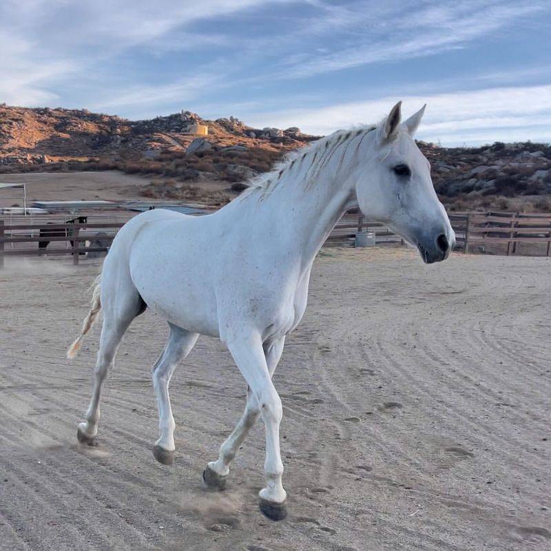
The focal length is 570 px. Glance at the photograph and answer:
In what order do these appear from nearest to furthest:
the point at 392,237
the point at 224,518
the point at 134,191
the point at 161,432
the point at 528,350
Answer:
the point at 224,518, the point at 161,432, the point at 528,350, the point at 392,237, the point at 134,191

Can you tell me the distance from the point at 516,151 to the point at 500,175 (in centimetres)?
1560

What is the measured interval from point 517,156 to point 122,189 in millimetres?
35349

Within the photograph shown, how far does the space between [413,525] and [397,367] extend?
10.1ft

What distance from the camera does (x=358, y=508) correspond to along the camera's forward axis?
3232mm

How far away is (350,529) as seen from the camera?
3.01 metres

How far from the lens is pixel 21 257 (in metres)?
15.9

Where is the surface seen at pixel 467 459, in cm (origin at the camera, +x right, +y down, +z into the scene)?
(131, 125, 388)

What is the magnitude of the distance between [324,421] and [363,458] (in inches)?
28.0

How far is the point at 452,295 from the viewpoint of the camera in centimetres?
1048

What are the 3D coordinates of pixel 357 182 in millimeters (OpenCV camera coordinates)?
(427, -488, 2973)

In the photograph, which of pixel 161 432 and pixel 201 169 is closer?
pixel 161 432

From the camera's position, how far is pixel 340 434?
4.33 m

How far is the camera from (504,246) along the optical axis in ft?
64.7

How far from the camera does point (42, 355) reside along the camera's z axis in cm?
657

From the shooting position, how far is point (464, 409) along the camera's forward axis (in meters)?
4.81

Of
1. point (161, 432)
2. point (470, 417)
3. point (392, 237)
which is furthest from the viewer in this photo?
point (392, 237)

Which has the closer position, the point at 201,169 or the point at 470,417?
the point at 470,417

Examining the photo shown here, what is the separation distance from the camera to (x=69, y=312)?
360 inches

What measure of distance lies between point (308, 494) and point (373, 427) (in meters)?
1.22

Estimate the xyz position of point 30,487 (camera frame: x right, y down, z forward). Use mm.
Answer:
(-1489, 1292, 3457)

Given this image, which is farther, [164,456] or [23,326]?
[23,326]

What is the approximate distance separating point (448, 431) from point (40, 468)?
2942 millimetres
